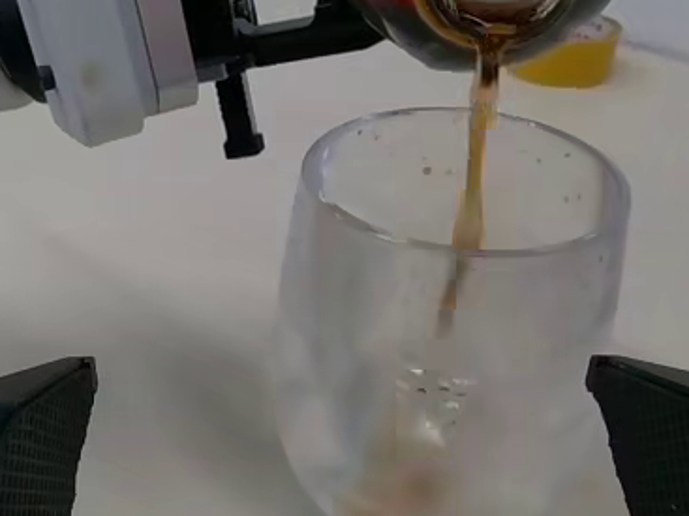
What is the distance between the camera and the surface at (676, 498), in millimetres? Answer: Around 85 millimetres.
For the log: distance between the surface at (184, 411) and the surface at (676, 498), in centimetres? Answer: Around 26.7 centimetres.
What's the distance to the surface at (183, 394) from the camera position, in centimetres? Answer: Around 33.3 centimetres.
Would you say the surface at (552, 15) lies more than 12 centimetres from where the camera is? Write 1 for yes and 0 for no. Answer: 1
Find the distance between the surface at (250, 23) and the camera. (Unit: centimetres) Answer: Around 19.8 centimetres.
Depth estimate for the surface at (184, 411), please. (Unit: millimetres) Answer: Around 325 millimetres.
